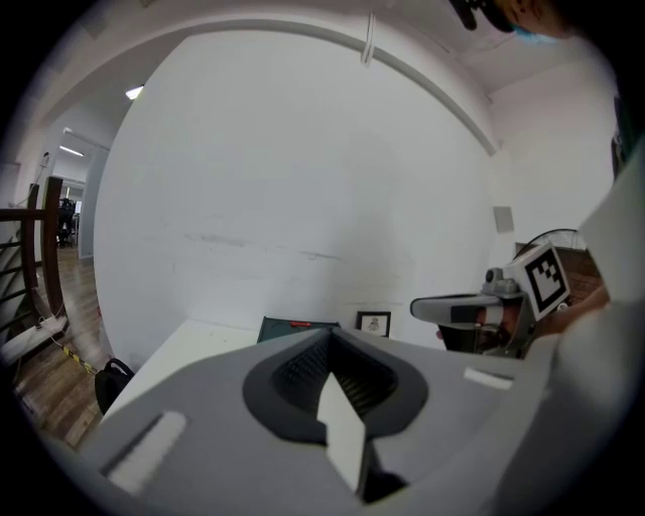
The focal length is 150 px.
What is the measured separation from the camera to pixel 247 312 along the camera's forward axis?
0.43 metres

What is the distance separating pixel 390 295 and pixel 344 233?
31.5cm

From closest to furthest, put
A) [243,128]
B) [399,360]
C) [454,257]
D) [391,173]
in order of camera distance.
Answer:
1. [399,360]
2. [243,128]
3. [391,173]
4. [454,257]

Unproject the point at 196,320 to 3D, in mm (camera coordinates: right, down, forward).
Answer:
(-422, 210, 388)

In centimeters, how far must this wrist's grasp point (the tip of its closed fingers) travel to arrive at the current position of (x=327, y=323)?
39.7

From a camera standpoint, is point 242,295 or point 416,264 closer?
point 242,295

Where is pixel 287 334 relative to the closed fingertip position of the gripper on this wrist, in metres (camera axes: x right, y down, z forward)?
(-0.110, 0.158, 0.273)

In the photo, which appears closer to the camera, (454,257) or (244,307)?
(244,307)

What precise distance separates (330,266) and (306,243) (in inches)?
4.14

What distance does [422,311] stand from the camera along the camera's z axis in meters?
0.17

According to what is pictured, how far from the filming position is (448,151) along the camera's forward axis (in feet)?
1.89

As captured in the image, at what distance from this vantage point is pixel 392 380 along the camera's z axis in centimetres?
5.0

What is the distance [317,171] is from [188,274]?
0.51 meters

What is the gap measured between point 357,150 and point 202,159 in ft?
1.65

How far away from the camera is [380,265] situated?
0.54 m

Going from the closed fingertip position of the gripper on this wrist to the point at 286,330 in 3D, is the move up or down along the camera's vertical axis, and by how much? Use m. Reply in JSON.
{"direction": "down", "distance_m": 0.153}

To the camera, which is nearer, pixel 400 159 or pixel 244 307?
pixel 244 307

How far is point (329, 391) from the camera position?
28.4cm

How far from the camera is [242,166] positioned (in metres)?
0.38

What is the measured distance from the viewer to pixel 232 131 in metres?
0.35

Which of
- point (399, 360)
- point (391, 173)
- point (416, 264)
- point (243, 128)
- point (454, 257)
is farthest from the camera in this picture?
point (454, 257)

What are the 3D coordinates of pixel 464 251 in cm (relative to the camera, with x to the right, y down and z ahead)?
(78.7, -3.1, 68.4)

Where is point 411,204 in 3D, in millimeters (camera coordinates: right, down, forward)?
(345, -211, 541)

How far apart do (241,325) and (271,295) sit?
14.6 cm

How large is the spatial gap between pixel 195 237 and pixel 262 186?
0.824 ft

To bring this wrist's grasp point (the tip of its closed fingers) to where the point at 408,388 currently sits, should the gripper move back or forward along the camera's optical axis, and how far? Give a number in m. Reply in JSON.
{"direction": "back", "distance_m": 0.069}

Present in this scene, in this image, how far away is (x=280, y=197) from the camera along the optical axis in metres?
0.42
